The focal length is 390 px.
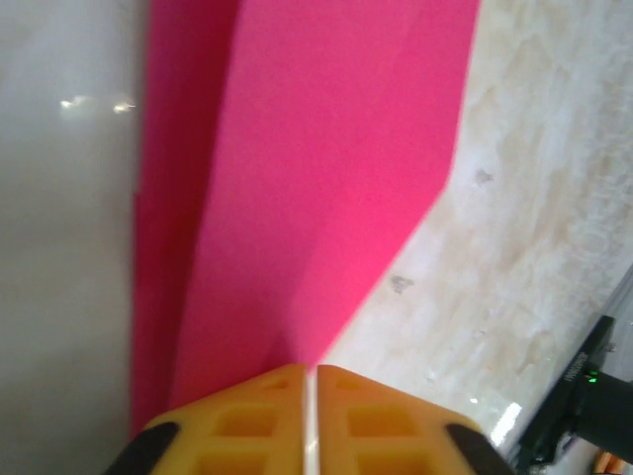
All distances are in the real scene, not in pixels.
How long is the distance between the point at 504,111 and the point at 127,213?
13.3 centimetres

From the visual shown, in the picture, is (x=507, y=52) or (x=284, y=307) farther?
(x=507, y=52)

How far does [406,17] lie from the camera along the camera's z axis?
9.2 cm

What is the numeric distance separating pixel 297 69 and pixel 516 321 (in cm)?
19.4

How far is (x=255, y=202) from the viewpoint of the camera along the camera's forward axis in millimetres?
78

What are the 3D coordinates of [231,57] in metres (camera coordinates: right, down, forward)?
(-0.014, -0.032, 0.068)

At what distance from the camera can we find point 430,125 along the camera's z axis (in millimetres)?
110

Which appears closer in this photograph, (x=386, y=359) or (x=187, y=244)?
(x=187, y=244)

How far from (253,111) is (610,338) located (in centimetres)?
48.4

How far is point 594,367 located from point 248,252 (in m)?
0.381

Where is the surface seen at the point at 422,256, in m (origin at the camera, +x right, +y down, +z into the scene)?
(0.037, 0.005, 0.127)

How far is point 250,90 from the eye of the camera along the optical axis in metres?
0.072

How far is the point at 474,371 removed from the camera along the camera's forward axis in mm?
187

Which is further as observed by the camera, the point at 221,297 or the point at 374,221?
the point at 374,221

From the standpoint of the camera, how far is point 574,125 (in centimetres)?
19.1

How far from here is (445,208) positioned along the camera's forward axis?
12.9cm

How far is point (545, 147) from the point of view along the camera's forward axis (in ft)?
0.569

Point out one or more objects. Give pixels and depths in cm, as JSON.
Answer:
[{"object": "pink paper", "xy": [326, 178], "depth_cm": 8.9}]
